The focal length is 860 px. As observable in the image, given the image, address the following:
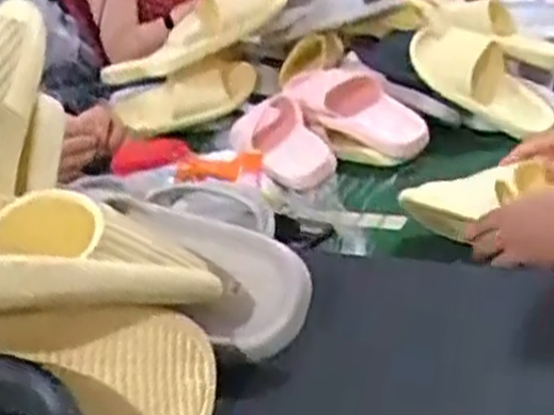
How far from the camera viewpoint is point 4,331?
464 mm

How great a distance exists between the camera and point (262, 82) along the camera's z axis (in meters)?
1.638

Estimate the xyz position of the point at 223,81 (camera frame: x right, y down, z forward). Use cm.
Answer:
(-10.0, -23.9, 164.8)

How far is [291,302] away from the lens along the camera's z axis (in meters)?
0.592

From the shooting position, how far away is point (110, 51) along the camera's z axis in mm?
2534

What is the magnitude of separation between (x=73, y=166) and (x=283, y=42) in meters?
0.563

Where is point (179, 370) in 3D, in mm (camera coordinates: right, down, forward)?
(-56, 94, 498)

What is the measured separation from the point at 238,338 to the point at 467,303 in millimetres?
180

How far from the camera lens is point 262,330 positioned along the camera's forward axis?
580 millimetres

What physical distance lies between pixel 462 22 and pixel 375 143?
0.345m

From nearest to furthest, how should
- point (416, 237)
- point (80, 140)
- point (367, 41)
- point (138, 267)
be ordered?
point (138, 267), point (416, 237), point (80, 140), point (367, 41)

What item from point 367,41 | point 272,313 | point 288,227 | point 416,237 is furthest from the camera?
point 367,41

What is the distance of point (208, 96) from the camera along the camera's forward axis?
1682 mm

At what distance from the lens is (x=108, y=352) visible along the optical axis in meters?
0.472

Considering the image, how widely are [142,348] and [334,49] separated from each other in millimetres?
1176

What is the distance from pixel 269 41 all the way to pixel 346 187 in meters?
0.494

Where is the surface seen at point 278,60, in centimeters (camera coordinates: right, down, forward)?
(0.3, -28.8, 169.2)

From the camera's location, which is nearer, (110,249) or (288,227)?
(110,249)

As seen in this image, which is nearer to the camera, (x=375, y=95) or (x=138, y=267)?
(x=138, y=267)

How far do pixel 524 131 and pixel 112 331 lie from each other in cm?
107.1

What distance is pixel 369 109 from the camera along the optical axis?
4.187ft

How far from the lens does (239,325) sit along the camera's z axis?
1.879 ft

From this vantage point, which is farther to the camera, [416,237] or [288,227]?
[416,237]
